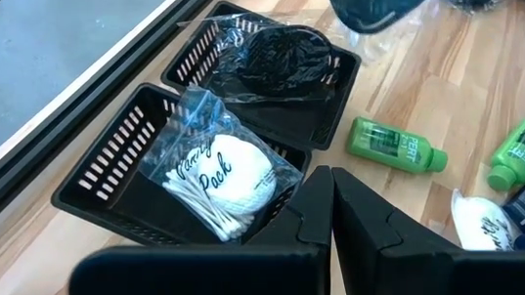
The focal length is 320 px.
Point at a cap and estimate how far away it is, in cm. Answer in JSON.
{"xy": [501, 178], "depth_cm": 31.9}
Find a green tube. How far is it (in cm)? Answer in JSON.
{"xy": [379, 143], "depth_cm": 30.9}
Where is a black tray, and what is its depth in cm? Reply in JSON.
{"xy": [106, 192], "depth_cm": 25.4}
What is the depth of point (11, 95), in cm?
119.2
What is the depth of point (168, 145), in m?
0.267
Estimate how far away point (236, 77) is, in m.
0.312
